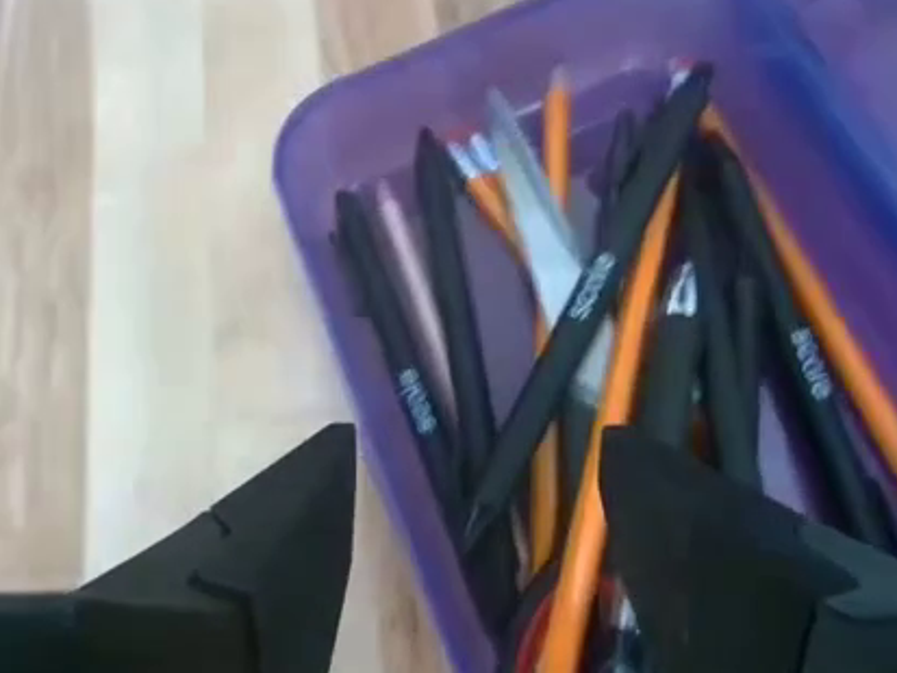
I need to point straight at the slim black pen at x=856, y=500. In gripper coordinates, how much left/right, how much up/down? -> right 10.0 centimetres / down 4.5 centimetres
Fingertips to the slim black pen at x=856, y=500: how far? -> about 12.1 centimetres
